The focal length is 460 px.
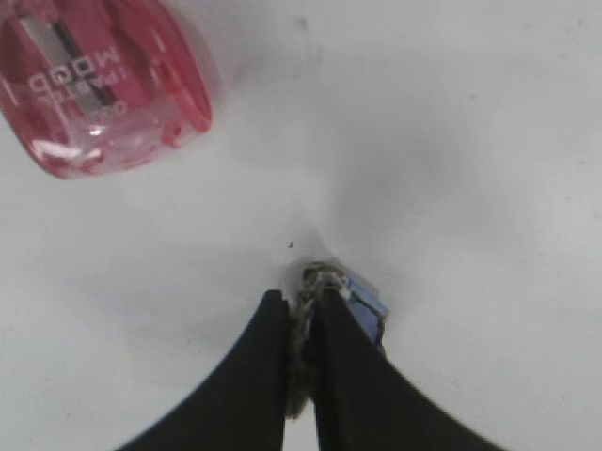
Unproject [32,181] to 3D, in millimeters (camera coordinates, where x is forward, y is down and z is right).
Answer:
(114, -6, -66)

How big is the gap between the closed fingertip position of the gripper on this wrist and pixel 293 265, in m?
0.012

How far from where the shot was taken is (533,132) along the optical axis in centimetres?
11.6

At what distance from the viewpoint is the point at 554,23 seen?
105mm

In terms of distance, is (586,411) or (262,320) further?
(586,411)

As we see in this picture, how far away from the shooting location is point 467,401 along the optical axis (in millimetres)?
155

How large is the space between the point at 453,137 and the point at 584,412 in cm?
11.6

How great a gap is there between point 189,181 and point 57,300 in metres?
0.052

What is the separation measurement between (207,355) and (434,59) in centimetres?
10.4

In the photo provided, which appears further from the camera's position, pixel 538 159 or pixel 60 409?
pixel 60 409

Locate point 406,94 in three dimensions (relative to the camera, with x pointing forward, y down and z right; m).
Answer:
(0.110, -0.027, 0.025)

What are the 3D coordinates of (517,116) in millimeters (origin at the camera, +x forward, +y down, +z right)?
(114, -22, 53)

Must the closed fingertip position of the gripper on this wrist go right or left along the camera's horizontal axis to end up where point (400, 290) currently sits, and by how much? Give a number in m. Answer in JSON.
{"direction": "right", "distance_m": 0.030}

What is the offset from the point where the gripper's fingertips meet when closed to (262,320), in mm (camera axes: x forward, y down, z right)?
(-21, -1, -7)

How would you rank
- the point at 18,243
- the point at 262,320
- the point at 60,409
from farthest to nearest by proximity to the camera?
the point at 60,409, the point at 18,243, the point at 262,320

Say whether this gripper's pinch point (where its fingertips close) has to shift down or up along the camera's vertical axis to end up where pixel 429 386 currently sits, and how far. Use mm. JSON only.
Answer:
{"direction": "down", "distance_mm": 33}

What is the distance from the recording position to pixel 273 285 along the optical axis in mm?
131

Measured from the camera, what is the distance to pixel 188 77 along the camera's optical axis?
9.4 centimetres

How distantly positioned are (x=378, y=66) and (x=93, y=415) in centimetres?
13.6

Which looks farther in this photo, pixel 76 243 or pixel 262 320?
pixel 76 243

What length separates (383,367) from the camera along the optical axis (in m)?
0.082

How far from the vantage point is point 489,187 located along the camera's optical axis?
12.2cm

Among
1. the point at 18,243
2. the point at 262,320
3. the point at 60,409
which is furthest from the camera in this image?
the point at 60,409

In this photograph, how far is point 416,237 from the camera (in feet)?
0.417

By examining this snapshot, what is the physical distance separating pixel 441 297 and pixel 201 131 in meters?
0.084

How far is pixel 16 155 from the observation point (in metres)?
0.111

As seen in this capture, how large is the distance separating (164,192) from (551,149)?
0.099 m
